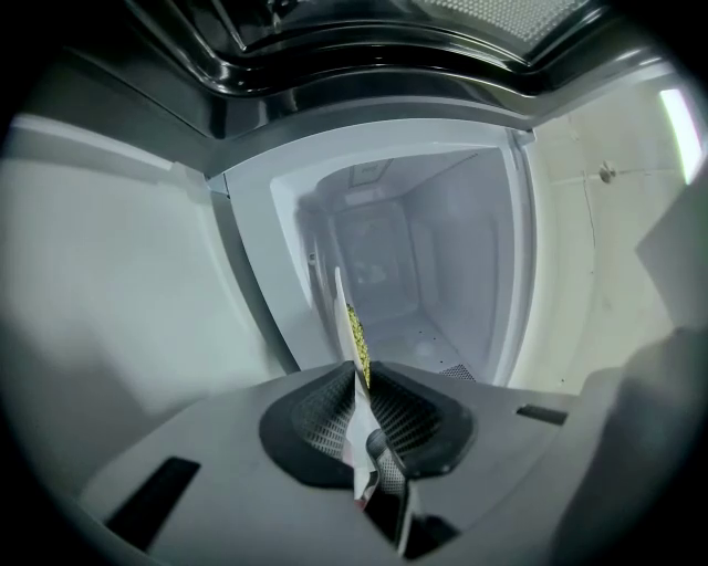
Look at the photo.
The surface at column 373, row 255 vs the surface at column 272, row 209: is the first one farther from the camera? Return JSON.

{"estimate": true}

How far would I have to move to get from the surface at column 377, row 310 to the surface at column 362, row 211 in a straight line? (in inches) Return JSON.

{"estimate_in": 9.0}

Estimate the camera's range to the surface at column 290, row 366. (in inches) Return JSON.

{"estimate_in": 5.7}

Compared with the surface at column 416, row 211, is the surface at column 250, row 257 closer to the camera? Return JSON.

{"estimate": true}

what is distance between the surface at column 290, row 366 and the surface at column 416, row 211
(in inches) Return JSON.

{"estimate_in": 12.3}

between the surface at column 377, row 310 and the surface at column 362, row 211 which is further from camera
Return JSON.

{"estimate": "surface at column 377, row 310"}

